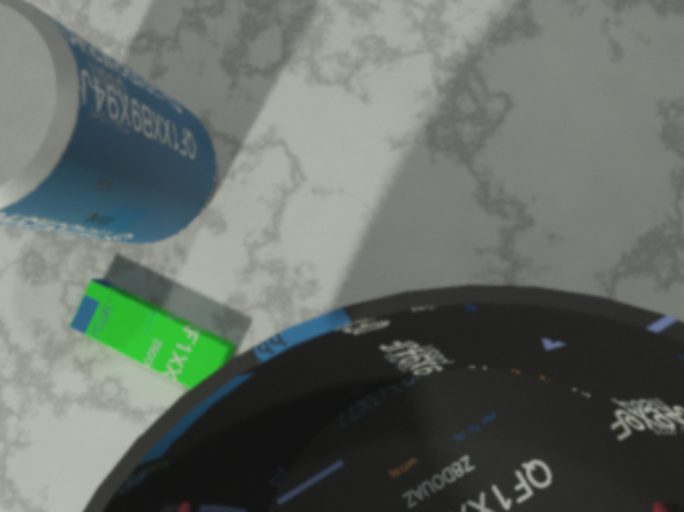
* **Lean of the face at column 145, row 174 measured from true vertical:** 0 deg
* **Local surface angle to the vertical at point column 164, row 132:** 0 deg
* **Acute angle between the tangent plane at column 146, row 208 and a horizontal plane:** 90 deg
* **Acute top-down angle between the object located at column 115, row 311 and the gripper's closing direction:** 25 deg
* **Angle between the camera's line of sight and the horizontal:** 80 deg
